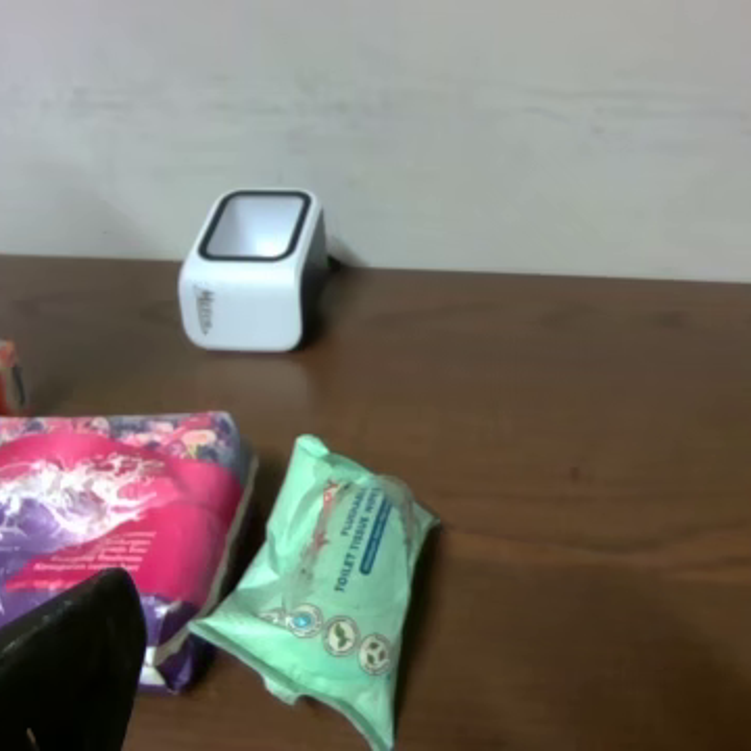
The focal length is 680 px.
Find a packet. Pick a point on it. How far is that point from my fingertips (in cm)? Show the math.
Where the fingertips would meet: at (466, 621), depth: about 9.5 cm
Packet: at (309, 618), depth: about 24.3 cm
Ahead = object depth - fingertip depth = 24.3 - 9.5 = 14.8 cm
Right of the fingertips: about -5.7 cm
Down from the fingertips: about 5.4 cm
Straight-line distance = sqrt(ahead^2 + right^2 + down^2) = sqrt(14.8^2 + (-5.7)^2 + 5.4^2) = 16.8 cm
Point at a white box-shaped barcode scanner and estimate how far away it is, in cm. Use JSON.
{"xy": [257, 261], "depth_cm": 46.4}
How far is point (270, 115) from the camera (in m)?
0.553
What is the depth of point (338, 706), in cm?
23.5
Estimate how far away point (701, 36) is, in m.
0.483
